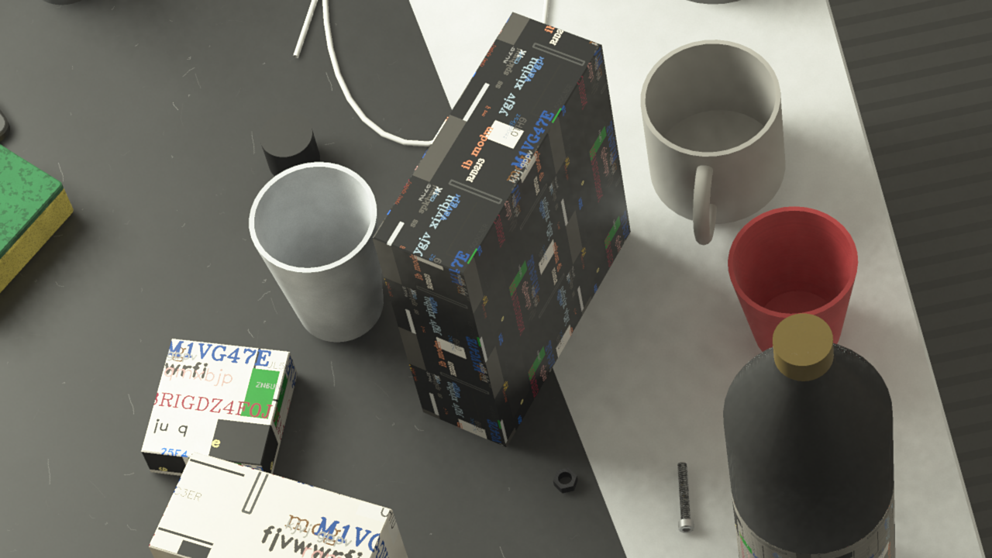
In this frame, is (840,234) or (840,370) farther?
(840,234)

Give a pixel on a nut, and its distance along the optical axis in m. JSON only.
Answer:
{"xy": [563, 474], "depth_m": 1.871}

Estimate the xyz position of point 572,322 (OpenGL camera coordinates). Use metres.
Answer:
(0.047, -0.027, -1.915)

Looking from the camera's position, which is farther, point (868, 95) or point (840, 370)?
point (868, 95)

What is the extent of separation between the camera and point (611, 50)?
6.656ft

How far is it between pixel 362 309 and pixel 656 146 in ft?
0.678

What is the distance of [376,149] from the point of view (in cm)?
201.1

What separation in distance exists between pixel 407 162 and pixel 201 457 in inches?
10.97

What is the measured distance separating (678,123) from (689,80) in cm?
4.1

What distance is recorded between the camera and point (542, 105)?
176.2 cm

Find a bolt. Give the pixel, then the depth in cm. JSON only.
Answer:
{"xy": [684, 500], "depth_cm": 184.9}

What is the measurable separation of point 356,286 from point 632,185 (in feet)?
0.672

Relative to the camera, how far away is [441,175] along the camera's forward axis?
1.746 metres

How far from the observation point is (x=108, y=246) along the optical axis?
1997mm

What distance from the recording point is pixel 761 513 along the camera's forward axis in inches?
64.51

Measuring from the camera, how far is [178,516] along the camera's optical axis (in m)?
1.807

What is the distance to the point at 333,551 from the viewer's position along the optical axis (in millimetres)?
1783

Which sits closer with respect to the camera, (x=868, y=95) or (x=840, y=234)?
(x=840, y=234)

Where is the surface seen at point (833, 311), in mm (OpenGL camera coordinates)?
(199, -19, -1830)
